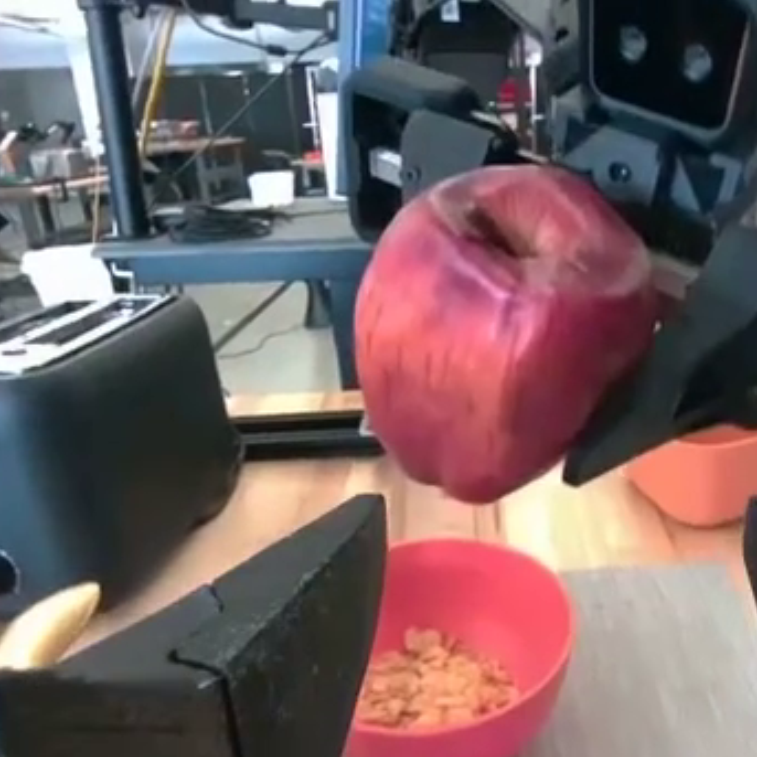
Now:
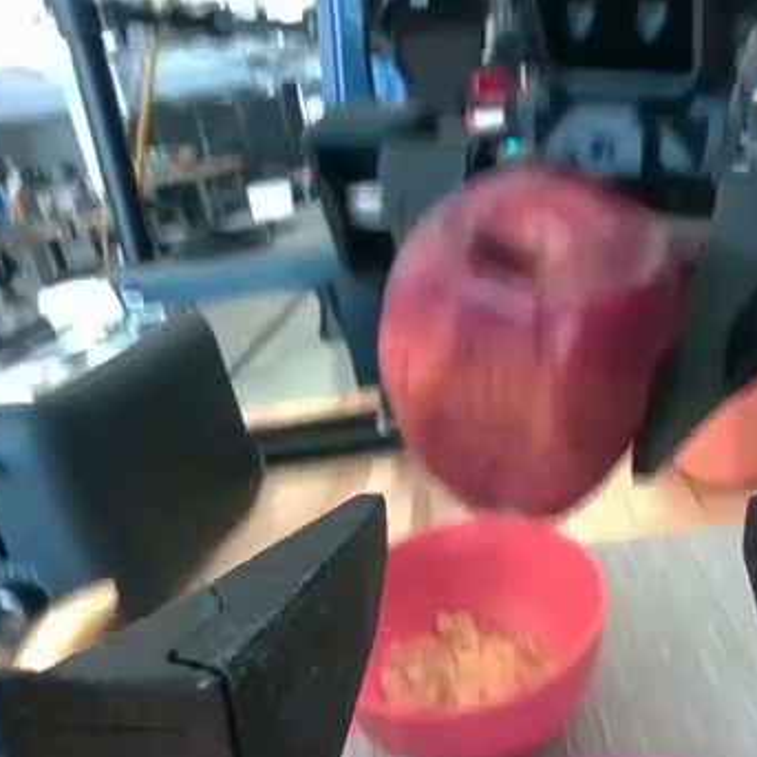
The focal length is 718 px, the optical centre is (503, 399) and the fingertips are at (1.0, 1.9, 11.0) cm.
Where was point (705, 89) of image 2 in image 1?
[725, 148]
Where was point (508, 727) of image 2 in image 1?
[470, 750]
